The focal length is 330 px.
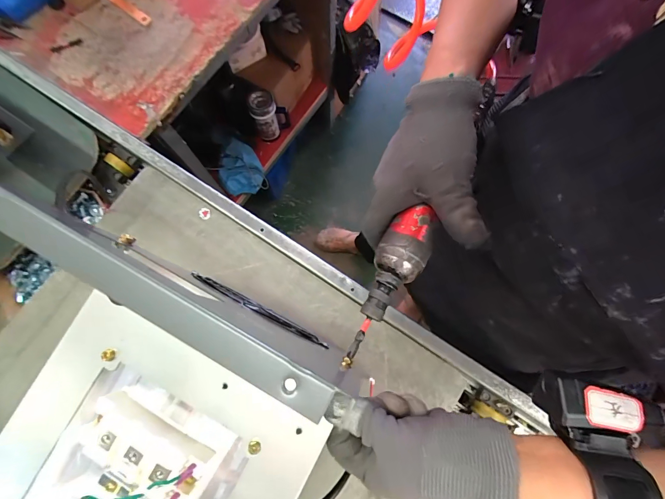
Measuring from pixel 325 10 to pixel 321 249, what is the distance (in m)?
0.833

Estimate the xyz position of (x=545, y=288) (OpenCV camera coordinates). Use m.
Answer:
(0.186, 0.034, 0.287)

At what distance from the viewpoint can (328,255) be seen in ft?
4.323

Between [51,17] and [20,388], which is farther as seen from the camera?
[51,17]

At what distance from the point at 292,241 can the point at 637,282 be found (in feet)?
1.324

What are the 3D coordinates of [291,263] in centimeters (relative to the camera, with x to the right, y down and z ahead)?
(-6.3, 2.1, 50.9)

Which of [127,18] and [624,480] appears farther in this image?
[127,18]

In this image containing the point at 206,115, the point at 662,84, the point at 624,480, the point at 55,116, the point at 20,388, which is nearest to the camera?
the point at 662,84

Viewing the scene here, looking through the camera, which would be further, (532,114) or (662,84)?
(532,114)

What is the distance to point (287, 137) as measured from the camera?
116.2 cm

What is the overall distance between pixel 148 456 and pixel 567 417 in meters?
0.285

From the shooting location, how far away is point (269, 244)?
0.516 metres

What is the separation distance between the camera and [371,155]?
4.834 ft

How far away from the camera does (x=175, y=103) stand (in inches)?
23.51

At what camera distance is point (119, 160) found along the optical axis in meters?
0.563

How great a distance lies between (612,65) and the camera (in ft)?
0.540

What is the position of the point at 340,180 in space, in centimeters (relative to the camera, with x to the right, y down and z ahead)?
(3.8, -30.7, 146.5)

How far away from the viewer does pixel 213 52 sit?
62.2 cm

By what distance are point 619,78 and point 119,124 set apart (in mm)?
678

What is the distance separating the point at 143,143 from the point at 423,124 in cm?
50.9

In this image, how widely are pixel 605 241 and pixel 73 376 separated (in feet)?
1.295

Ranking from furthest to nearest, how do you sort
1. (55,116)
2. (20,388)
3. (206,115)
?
1. (206,115)
2. (55,116)
3. (20,388)

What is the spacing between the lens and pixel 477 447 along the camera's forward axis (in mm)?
217
